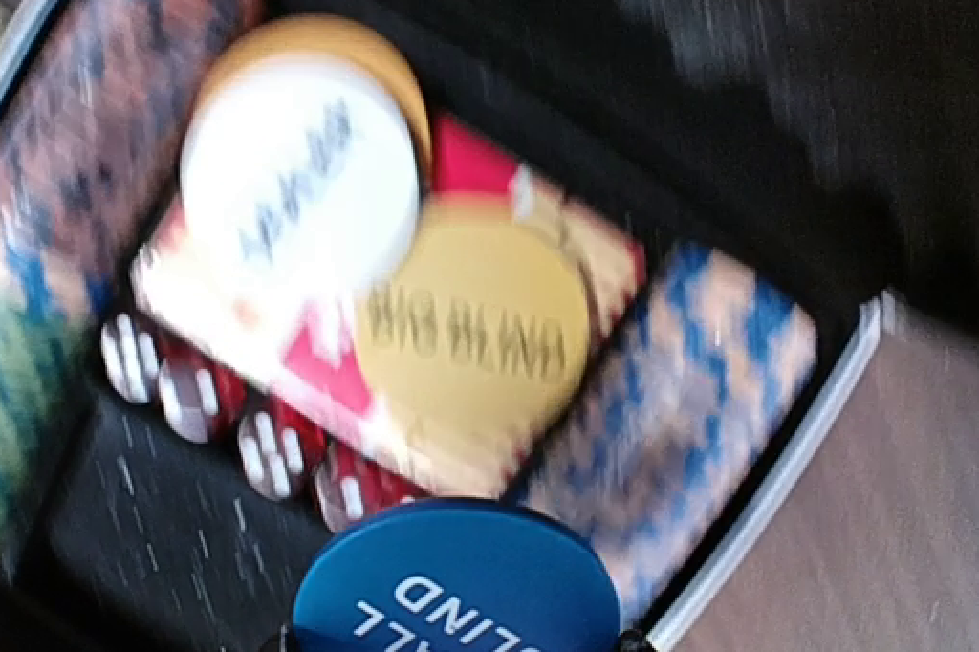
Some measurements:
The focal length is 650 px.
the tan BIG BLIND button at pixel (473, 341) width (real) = 43 mm.
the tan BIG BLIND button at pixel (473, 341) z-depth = 128 mm.
